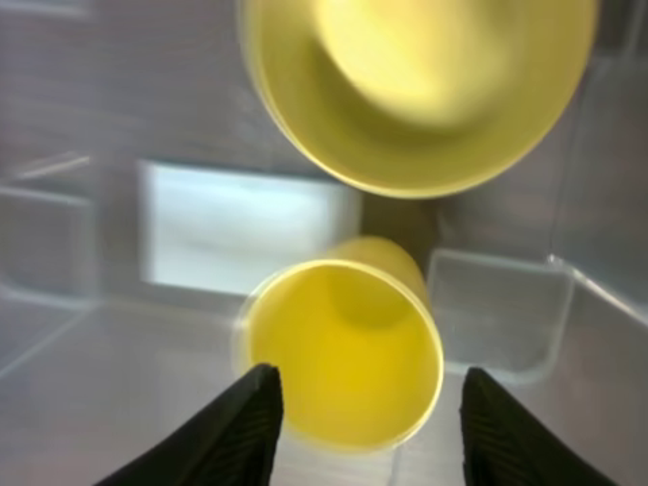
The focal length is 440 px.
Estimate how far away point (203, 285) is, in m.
0.261
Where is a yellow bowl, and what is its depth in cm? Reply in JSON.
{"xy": [417, 81], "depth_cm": 19.9}
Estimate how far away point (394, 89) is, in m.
0.201
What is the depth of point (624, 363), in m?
0.243
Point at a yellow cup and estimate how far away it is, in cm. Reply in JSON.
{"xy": [343, 358], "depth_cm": 22.5}
